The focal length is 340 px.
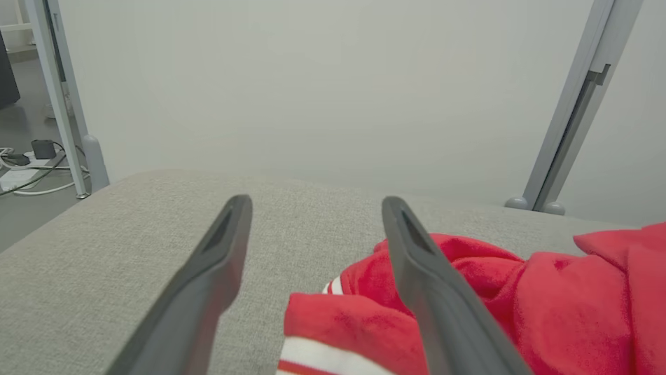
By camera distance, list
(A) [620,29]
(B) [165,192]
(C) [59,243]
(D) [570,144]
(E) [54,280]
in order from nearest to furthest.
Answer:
1. (E) [54,280]
2. (C) [59,243]
3. (B) [165,192]
4. (A) [620,29]
5. (D) [570,144]

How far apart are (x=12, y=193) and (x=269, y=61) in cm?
99.5

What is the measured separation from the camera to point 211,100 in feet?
2.37

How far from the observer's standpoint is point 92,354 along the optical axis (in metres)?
0.20

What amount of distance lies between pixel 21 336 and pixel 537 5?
723mm

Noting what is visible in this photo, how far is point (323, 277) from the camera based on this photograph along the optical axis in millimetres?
272

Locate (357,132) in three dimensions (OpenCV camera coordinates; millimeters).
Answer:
(49, -110, 691)

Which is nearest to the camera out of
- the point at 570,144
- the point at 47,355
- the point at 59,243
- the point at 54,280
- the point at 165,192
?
the point at 47,355

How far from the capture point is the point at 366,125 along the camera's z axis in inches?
26.85

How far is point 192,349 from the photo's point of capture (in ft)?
0.20

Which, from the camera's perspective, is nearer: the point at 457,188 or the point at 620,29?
the point at 620,29

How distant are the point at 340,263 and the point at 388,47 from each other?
452 mm

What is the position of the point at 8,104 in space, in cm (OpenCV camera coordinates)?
(-156.2, -39.9, 157.8)

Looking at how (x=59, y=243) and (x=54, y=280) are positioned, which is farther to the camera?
(x=59, y=243)

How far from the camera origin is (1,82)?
1478mm

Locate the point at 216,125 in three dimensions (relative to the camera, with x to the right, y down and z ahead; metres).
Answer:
(-0.254, -0.136, 0.748)

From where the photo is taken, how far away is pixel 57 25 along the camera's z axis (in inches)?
27.82

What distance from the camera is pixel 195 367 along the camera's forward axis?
0.206 ft

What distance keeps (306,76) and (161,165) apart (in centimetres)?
43.8

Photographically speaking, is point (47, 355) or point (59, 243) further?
point (59, 243)

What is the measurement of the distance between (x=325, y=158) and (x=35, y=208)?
0.90 metres

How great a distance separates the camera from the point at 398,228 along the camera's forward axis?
88 millimetres

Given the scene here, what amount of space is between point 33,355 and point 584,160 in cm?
79.5
